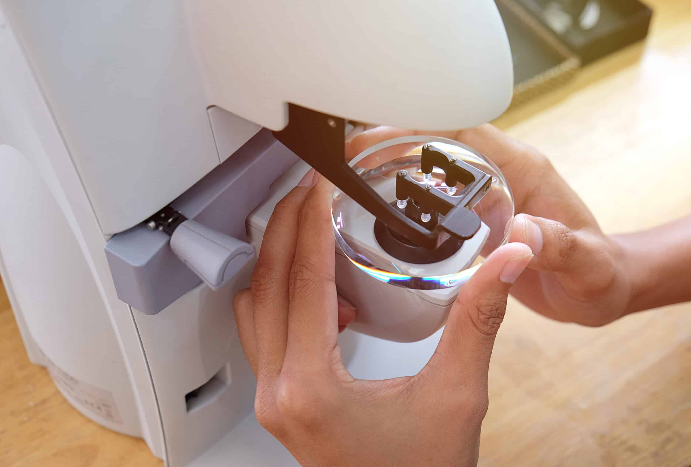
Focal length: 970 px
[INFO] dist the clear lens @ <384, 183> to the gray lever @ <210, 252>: 9.2 cm.
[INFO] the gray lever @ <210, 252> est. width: 1.8 cm.
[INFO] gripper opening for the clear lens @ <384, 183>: 7.4 cm.
